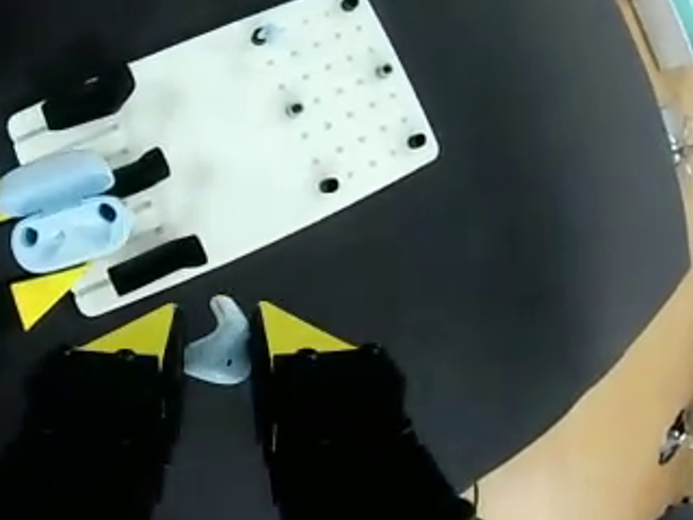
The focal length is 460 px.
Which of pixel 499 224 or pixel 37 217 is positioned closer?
pixel 37 217

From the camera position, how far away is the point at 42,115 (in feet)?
0.842

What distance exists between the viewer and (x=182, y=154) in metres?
0.294

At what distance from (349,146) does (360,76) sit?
2.17 inches

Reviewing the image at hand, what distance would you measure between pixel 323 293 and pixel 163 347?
0.860ft

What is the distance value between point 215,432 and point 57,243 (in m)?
0.234

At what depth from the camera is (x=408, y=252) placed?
36.6 centimetres

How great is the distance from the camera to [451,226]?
14.82 inches

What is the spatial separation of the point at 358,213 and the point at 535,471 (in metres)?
1.295

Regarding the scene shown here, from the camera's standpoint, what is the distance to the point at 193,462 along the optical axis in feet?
1.090

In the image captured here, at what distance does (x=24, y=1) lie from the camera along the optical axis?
243 mm

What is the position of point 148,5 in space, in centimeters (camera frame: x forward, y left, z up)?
(27.8, 14.3, 18.7)

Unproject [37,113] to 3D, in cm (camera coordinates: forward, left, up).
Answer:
(25.5, 21.4, 9.5)

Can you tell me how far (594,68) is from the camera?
16.83 inches

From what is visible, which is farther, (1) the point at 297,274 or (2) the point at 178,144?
(1) the point at 297,274

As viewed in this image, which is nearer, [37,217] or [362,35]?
[37,217]

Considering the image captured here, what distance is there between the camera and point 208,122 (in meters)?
0.298

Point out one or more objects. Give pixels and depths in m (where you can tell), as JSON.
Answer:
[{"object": "open case", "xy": [74, 230], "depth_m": 0.150}, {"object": "earbud", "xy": [217, 352]}]
